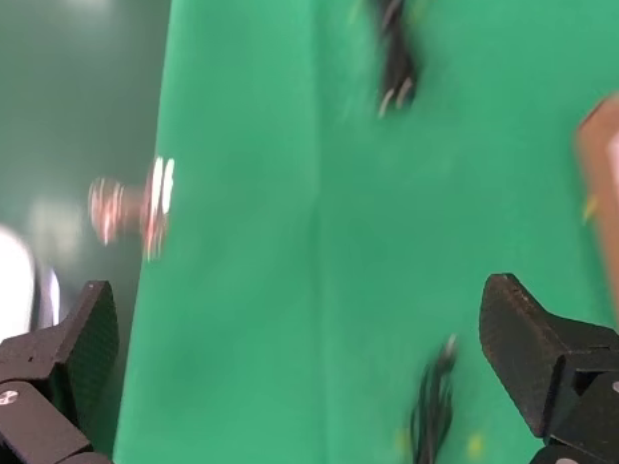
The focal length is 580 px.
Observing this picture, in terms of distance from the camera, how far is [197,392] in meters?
0.422

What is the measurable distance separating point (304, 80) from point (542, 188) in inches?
9.23

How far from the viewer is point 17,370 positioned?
4.02 inches

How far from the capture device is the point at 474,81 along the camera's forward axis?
57.2cm

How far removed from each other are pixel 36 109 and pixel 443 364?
0.416m

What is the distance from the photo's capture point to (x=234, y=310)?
1.482 feet

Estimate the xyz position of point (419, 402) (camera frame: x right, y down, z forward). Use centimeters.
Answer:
(8.2, 12.9, 43.8)

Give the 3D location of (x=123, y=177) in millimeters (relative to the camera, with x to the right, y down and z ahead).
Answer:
(-162, -47, 496)

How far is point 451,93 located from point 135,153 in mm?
298

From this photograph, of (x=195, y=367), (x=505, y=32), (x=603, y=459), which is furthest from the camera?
(x=505, y=32)

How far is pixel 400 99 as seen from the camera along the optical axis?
21.84 inches

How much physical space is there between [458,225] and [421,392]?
5.86 inches

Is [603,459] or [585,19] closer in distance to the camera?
[603,459]

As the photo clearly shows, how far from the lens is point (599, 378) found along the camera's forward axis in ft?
0.341

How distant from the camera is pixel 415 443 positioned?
42.5 cm

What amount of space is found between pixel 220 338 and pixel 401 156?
0.228 m

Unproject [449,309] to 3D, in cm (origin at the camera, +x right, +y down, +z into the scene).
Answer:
(11.1, 6.3, 47.5)

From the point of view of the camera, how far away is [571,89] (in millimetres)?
581

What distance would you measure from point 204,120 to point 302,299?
0.616 ft

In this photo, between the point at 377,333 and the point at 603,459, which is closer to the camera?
the point at 603,459

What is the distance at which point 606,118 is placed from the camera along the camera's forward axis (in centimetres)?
55.7

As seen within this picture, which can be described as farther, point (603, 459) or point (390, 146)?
point (390, 146)

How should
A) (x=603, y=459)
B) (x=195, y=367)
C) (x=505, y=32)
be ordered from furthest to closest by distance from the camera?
(x=505, y=32) > (x=195, y=367) > (x=603, y=459)
